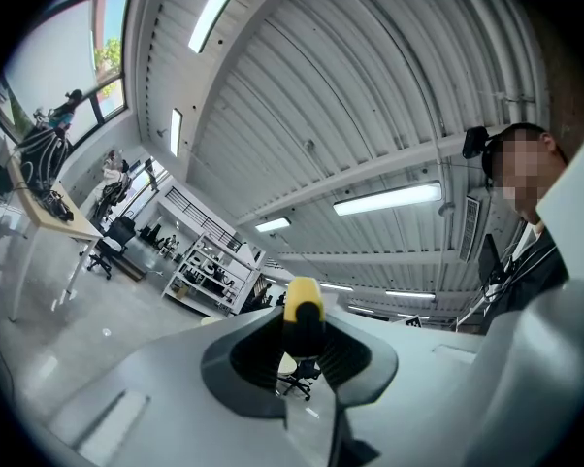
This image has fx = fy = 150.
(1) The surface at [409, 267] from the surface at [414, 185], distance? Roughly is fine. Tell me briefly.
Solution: Approximately 2.4m.
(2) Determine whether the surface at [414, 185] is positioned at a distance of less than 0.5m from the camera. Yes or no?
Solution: No.
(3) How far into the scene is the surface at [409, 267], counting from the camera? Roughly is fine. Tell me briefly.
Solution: Around 2.6m.
